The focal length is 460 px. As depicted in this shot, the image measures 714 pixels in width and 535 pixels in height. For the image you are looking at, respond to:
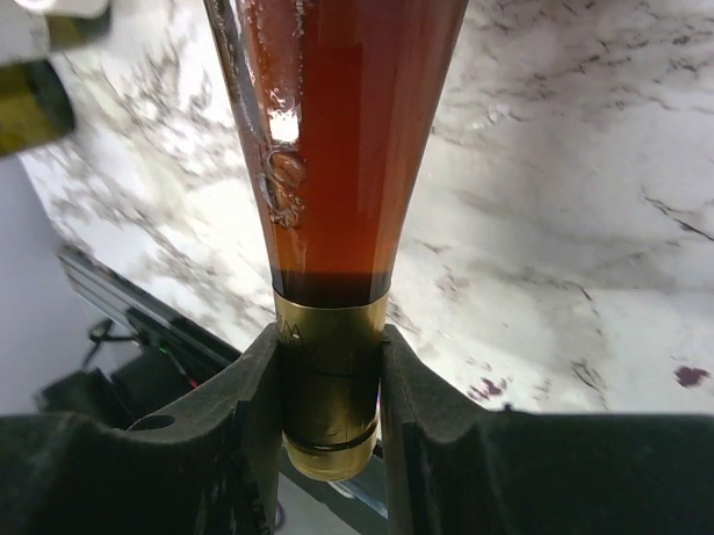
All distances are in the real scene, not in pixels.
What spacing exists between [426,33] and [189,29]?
19.6 cm

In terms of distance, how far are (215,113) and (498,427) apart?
0.25 m

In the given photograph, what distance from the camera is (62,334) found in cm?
65.9

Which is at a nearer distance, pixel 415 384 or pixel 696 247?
pixel 415 384

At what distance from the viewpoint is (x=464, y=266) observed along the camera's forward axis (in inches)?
7.31

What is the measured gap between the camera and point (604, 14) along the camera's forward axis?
0.386ft

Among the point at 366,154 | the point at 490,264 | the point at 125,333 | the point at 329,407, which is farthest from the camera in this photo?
the point at 125,333

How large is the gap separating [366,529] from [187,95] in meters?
0.36

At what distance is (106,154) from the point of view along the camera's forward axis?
1.192ft

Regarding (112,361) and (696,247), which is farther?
(112,361)

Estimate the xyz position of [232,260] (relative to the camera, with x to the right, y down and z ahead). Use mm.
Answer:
(-85, -5, 311)

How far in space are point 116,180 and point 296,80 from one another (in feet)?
1.17

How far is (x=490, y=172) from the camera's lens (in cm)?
15.9

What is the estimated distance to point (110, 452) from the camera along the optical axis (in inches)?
1.58

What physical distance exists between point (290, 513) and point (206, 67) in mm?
458

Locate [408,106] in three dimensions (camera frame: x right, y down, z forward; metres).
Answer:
(0.009, -0.028, 0.080)

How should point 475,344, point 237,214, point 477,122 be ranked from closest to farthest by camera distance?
point 477,122, point 475,344, point 237,214

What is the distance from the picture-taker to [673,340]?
145mm

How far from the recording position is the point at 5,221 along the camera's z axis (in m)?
0.56

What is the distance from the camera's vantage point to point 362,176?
8.6cm

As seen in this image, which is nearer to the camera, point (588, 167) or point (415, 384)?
point (415, 384)

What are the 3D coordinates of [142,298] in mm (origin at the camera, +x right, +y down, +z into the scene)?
(-233, 34, 490)

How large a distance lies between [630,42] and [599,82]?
12mm
